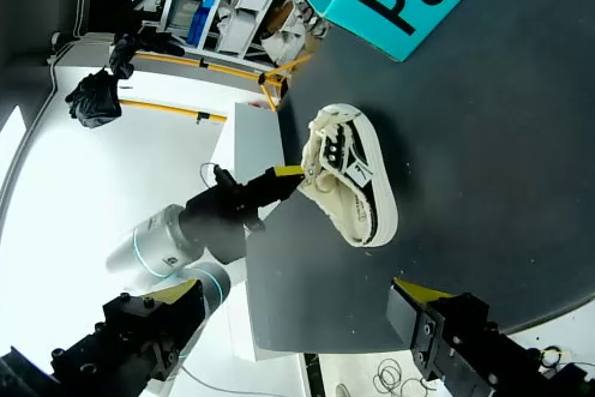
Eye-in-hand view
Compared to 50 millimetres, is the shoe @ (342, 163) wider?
Yes

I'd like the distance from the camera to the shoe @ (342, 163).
338 millimetres

